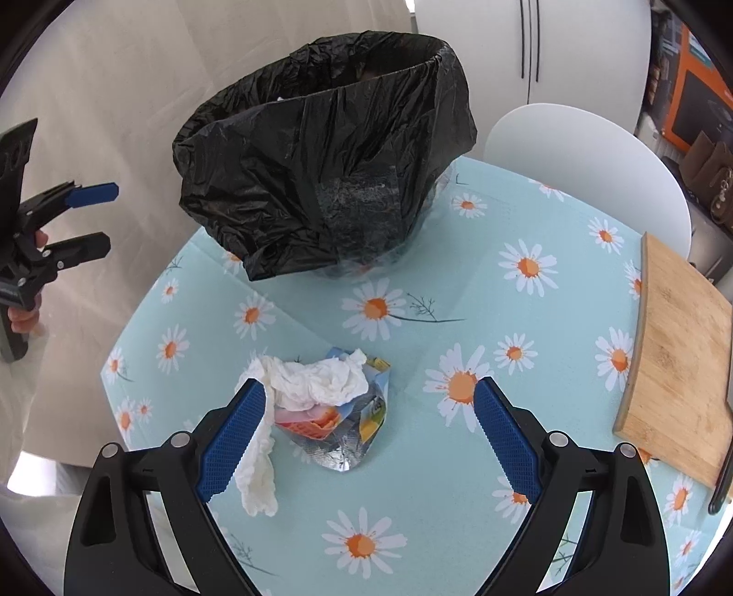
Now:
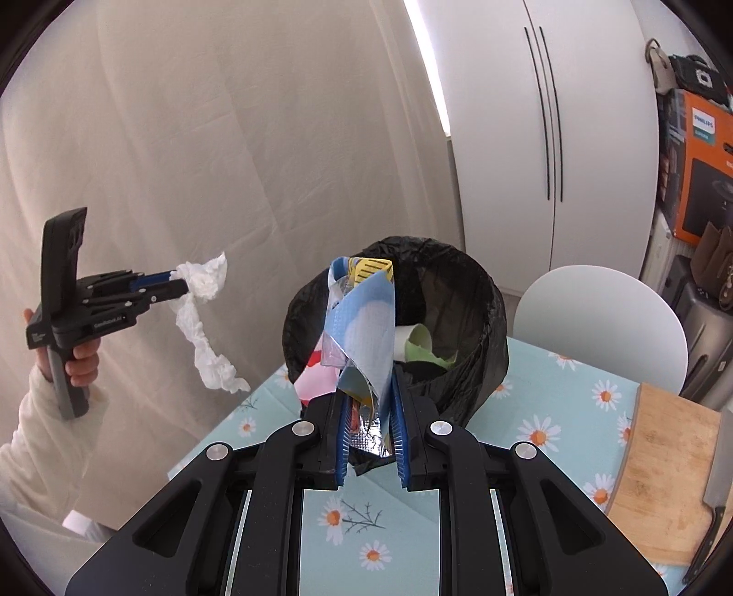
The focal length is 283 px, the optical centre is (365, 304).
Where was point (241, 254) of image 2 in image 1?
[174, 116]
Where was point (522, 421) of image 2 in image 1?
[505, 245]
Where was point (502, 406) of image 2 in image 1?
[475, 226]
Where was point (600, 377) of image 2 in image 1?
[596, 215]
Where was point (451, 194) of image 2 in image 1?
hidden
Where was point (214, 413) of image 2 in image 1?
hidden
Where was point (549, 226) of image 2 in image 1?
[522, 105]
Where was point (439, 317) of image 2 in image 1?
hidden
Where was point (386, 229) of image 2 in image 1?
hidden
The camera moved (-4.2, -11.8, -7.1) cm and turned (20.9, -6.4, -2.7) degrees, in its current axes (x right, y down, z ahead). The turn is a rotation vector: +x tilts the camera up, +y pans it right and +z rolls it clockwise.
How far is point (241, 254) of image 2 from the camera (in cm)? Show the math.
Same point in image 1: (174, 116)
Lens distortion: too large to triangulate
Depth ≈ 61.4 cm
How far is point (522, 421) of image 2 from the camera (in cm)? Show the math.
Same point in image 1: (505, 245)
Lens distortion: too large to triangulate
Depth ≈ 31.8 cm
